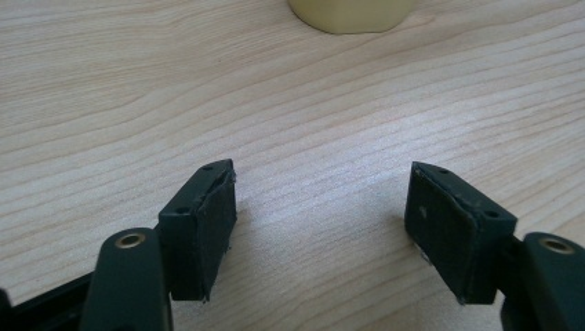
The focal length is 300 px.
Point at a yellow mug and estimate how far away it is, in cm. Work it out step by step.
Pixel: (338, 17)
Opposite edges: (298, 17), (404, 17)
Apparent span = 404 − 298 = 106 px
Real span ≈ 5.5 cm
Distance = focal length × real span / apparent span = 300 × 5.5 / 106 = 15.6 cm
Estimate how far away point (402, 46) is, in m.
0.153
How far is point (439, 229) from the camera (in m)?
0.075
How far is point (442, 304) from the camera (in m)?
0.093
